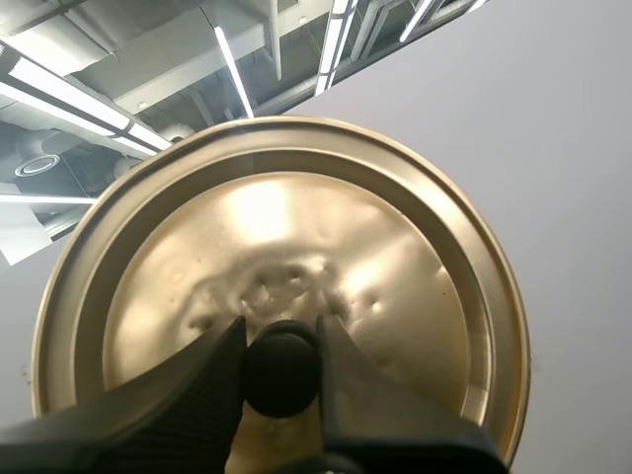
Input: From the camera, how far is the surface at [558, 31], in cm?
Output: 36.0
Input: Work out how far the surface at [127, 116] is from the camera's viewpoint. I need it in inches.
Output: 102.4
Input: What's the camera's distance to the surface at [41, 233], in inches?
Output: 114.7
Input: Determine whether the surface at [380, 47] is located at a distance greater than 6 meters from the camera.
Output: No.
